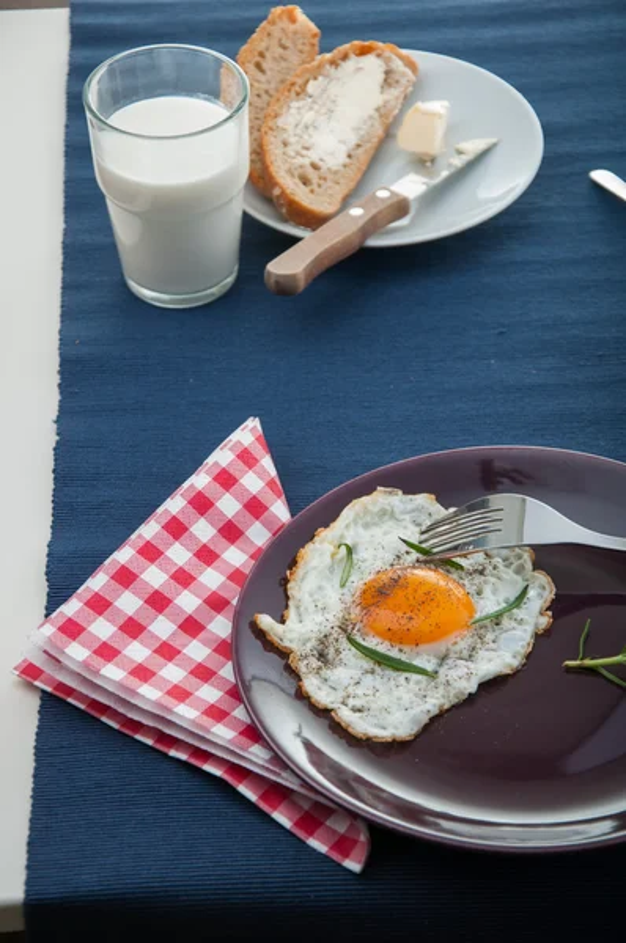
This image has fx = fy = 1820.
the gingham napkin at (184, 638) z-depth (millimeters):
782
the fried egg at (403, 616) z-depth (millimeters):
757
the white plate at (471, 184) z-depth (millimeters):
988
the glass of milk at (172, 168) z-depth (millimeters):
889
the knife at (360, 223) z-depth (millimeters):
932
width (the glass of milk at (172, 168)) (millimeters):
76
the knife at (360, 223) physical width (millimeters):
18
